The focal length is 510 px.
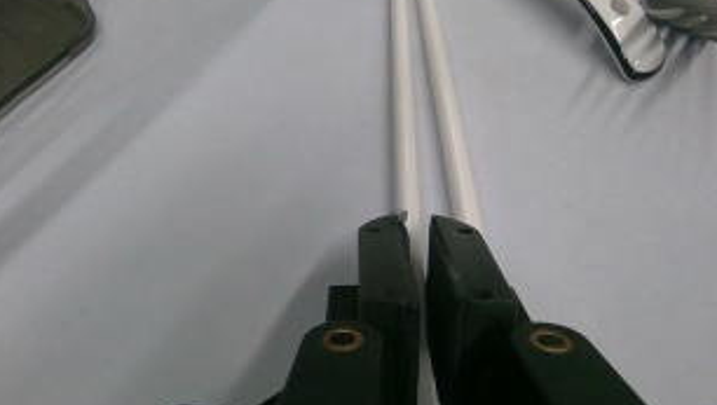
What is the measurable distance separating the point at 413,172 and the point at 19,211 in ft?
0.312

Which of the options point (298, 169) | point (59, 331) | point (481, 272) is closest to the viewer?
point (481, 272)

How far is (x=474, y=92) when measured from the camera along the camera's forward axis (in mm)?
144

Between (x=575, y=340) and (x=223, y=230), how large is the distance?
8.2cm

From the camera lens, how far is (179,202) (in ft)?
0.408

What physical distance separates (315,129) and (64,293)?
7.0 cm

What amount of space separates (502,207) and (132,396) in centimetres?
9.4

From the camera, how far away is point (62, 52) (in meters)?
0.137

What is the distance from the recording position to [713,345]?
0.363 feet

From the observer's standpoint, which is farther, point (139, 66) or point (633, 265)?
point (139, 66)

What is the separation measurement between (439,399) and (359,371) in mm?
26

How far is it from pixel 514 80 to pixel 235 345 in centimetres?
10.4

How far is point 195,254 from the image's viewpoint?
0.118 m

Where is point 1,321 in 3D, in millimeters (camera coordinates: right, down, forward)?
(-77, 26, 109)

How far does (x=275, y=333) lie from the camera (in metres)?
0.110

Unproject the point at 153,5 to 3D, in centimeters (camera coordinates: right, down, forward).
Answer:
(-6.1, -5.8, 15.5)

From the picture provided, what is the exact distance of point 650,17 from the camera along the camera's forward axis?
0.157 m

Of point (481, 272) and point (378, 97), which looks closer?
point (481, 272)

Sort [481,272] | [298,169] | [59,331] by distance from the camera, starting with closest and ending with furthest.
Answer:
[481,272]
[59,331]
[298,169]

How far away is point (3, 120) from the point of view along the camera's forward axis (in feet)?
0.435

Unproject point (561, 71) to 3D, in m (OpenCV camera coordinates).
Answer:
(0.059, -0.038, 0.149)

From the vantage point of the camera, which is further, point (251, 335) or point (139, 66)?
point (139, 66)

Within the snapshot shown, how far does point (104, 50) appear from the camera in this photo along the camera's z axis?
0.478 ft
